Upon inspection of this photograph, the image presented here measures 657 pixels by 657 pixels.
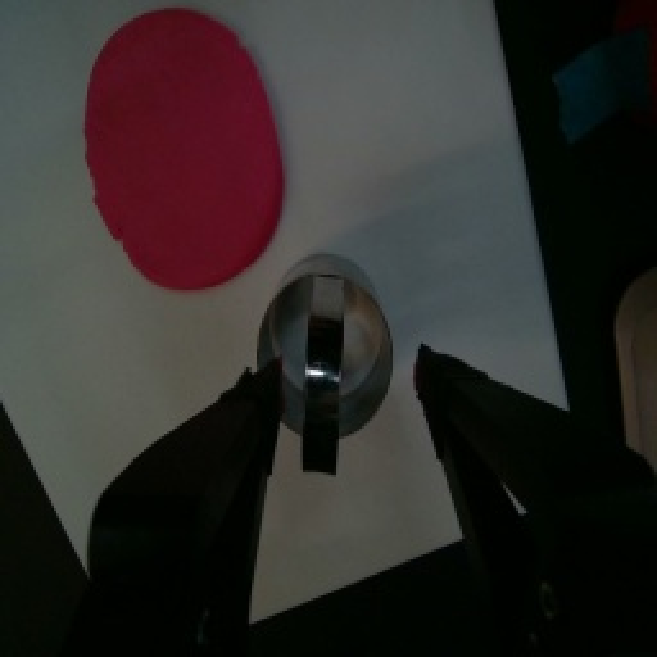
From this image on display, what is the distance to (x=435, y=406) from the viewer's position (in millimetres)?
129

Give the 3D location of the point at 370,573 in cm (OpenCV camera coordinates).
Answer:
(2.3, 9.9, 21.6)

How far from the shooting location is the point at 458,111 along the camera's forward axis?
166 millimetres

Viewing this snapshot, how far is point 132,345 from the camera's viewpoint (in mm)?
189

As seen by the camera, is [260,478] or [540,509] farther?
[260,478]

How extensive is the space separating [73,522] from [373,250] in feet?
0.618

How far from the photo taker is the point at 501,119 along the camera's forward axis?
0.546 feet

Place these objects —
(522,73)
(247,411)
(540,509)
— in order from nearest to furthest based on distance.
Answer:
1. (540,509)
2. (247,411)
3. (522,73)

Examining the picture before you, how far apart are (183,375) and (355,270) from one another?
3.57 inches

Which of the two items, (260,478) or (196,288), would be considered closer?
(260,478)

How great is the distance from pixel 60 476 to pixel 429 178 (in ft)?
0.695

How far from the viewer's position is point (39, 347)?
0.622 ft

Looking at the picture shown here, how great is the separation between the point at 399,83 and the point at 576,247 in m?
0.096

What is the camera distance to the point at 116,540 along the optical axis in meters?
0.070

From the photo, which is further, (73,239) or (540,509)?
(73,239)

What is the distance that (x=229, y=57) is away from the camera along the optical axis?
0.158 metres

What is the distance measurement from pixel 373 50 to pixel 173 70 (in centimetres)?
8.1

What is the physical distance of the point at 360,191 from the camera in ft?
0.568

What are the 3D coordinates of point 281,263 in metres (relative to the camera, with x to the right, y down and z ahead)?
(-0.021, -0.022, 0.180)

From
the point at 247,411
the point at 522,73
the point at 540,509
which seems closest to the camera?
the point at 540,509

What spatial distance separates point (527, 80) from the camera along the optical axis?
164 millimetres

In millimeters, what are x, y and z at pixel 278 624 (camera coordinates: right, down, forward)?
(-28, 125, 224)

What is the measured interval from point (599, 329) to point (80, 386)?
24.8 centimetres
